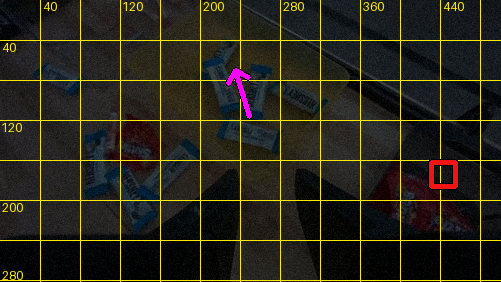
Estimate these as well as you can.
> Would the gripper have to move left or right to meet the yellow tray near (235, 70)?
left
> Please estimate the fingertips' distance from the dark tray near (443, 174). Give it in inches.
12.8 inches
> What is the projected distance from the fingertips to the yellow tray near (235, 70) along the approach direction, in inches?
13.0 inches
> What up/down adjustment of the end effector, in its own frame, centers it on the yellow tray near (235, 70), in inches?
up: 0.5 inches
